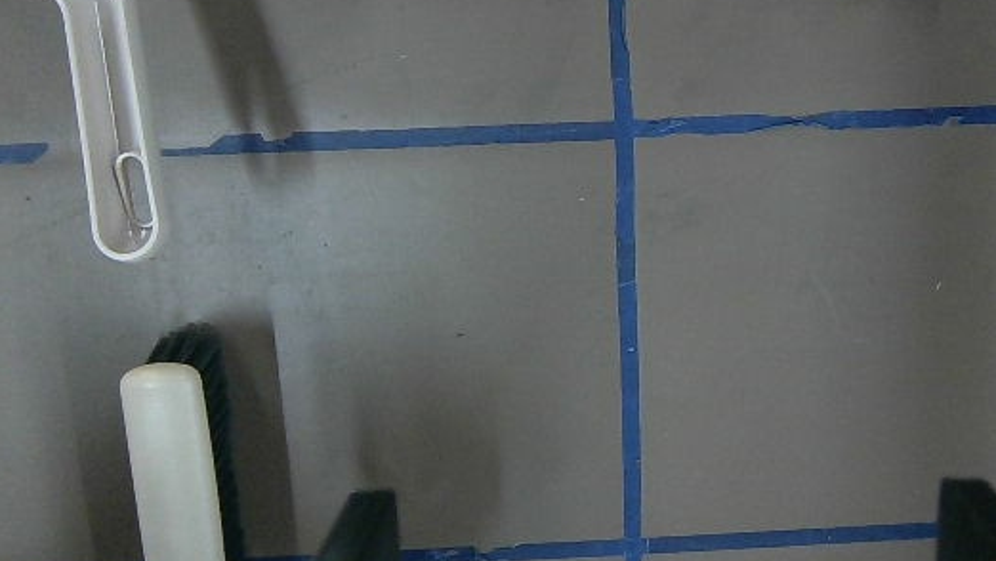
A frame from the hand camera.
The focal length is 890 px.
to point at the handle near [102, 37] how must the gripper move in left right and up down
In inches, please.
left: 9.2 in, up: 3.8 in
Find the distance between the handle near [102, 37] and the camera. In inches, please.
15.5 in
